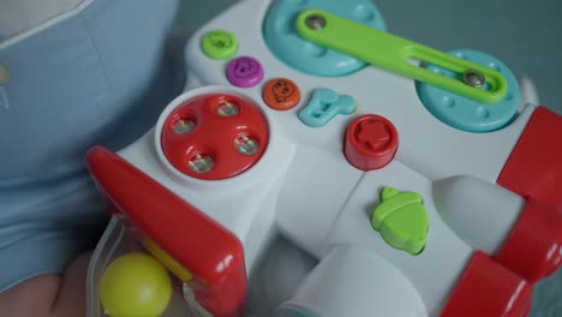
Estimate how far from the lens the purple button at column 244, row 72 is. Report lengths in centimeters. 62.4
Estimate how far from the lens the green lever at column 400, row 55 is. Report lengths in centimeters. 63.0
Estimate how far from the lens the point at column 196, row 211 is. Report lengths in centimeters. 56.3
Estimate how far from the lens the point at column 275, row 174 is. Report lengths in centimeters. 58.9
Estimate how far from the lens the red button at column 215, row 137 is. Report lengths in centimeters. 58.6
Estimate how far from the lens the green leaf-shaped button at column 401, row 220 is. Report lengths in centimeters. 55.7
